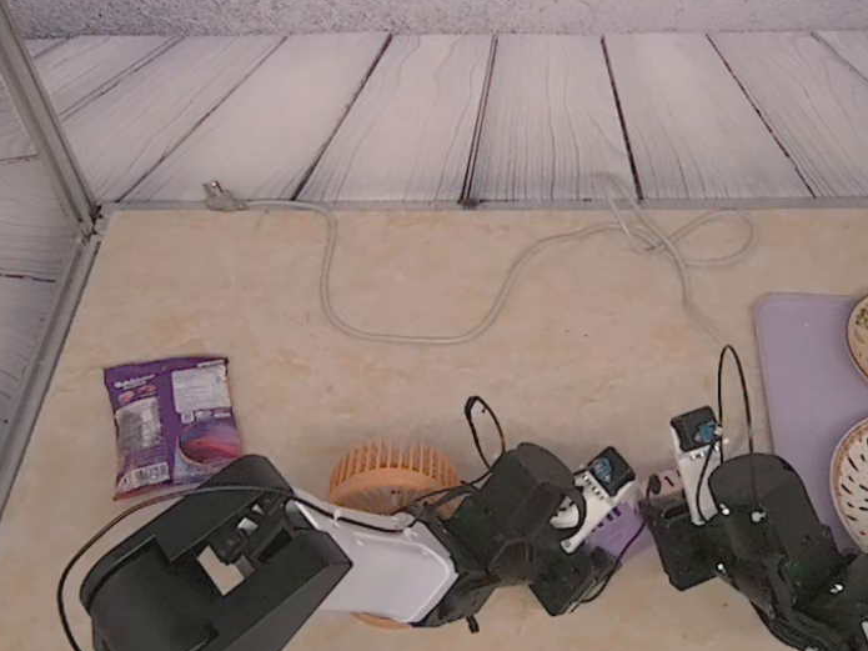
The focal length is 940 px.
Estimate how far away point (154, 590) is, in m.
0.50
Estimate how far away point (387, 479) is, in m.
0.84
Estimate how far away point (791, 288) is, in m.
1.14
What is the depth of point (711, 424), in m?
0.78
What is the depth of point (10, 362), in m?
1.10
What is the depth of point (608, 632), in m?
0.88
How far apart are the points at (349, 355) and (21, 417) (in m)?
0.38
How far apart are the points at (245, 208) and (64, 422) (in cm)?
36.1
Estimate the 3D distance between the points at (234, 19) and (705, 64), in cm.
54.5
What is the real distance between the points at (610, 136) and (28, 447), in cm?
76.3
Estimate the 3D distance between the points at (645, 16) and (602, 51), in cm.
6.4
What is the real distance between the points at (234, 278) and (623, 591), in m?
0.59
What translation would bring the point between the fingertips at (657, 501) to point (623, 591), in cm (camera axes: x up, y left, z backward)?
-9.0, 3.0, -1.4
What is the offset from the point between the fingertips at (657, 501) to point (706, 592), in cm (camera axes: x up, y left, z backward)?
-8.9, -4.8, -0.8
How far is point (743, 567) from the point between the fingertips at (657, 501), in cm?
16.8
